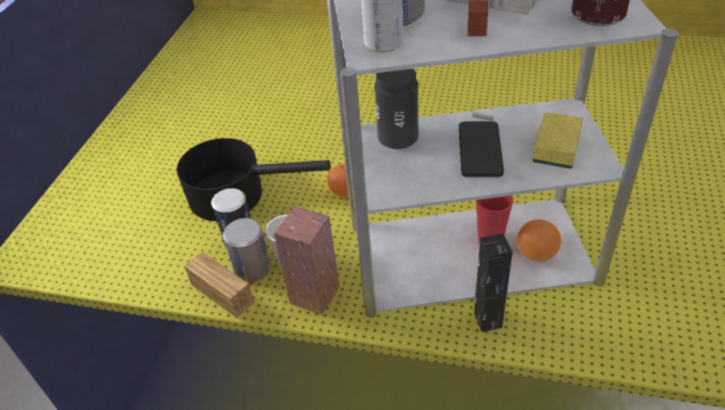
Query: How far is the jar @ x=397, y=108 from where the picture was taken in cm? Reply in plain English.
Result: Along the camera's viewing axis, the jar @ x=397, y=108 is 108.5 centimetres out.
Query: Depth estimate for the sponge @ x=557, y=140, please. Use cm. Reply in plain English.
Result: The distance from the camera to the sponge @ x=557, y=140 is 108.8 centimetres.
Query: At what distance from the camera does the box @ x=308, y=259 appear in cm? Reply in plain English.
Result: The estimated depth of the box @ x=308, y=259 from the camera is 113.3 centimetres.
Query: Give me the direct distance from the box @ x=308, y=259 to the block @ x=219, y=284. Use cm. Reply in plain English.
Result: The box @ x=308, y=259 and the block @ x=219, y=284 are 20.4 centimetres apart.
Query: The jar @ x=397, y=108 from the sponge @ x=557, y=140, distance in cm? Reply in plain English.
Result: The jar @ x=397, y=108 and the sponge @ x=557, y=140 are 26.7 centimetres apart.
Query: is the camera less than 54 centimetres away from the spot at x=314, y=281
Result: No.
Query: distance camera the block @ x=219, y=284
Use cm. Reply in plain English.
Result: The scene depth at the block @ x=219, y=284 is 122.9 centimetres.
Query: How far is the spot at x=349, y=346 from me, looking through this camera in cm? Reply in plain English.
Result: The distance between the lens and the spot at x=349, y=346 is 120.8 centimetres.
